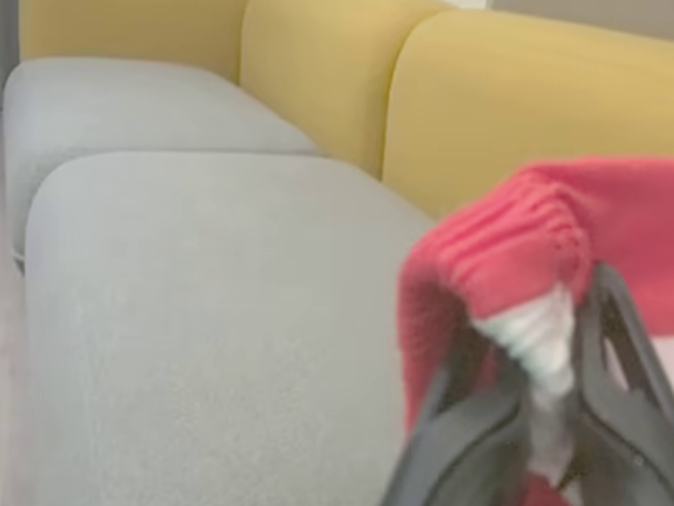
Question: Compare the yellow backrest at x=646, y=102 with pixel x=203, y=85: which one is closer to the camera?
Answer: yellow backrest at x=646, y=102

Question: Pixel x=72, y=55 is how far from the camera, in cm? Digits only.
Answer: 260

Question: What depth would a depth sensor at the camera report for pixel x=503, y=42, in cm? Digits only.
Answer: 129

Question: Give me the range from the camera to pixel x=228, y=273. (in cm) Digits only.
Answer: 96

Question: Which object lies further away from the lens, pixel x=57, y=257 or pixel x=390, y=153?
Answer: pixel x=390, y=153

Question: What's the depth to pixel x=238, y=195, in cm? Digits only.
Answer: 125

